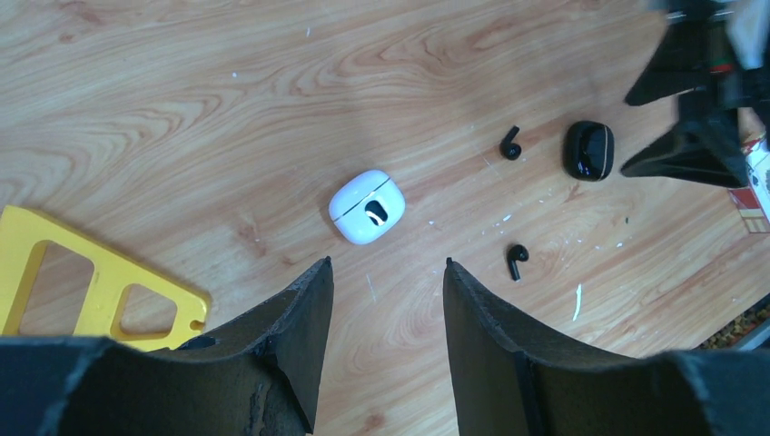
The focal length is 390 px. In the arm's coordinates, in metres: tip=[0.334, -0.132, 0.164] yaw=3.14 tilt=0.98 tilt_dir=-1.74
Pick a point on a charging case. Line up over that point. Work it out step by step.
Charging case: pixel (367, 206)
Going straight down, the gripper lands at: (338, 257)
Gap right in the picture ≈ 0.016 m
Gap up in the picture ≈ 0.037 m
Picture right, in the arm's axes = (cos(yaw), sin(yaw)) = (cos(3.14), sin(3.14)) = (-1.000, 0.002)
Picture up, in the arm's axes = (-sin(yaw), cos(yaw)) = (-0.002, -1.000)
Move = gap right × picture right + gap up × picture up = 0.016 × (-1.000, 0.002) + 0.037 × (-0.002, -1.000) = (-0.016, -0.037) m
Goal = tip + move = (0.334, -0.132) + (-0.016, -0.037) = (0.318, -0.169) m
Length of the move = √((-0.016)² + (-0.037)²) = 0.040 m
Lined up to begin with (within 0.02 m)? 0.040 ≥ 0.02, so no
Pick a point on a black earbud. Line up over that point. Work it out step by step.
Black earbud: pixel (517, 253)
Going straight down, the gripper lands at: (338, 257)
Gap right in the picture ≈ 0.151 m
Gap up in the picture ≈ 0.004 m
Picture right, in the arm's axes = (cos(yaw), sin(yaw)) = (cos(3.14), sin(3.14)) = (-1.000, 0.002)
Picture up, in the arm's axes = (-sin(yaw), cos(yaw)) = (-0.002, -1.000)
Move = gap right × picture right + gap up × picture up = 0.151 × (-1.000, 0.002) + 0.004 × (-0.002, -1.000) = (-0.151, -0.004) m
Goal = tip + move = (0.334, -0.132) + (-0.151, -0.004) = (0.183, -0.136) m
Length of the move = √((-0.151)² + (-0.004)²) = 0.151 m
Lined up to begin with (within 0.02 m)? 0.151 ≥ 0.02, so no
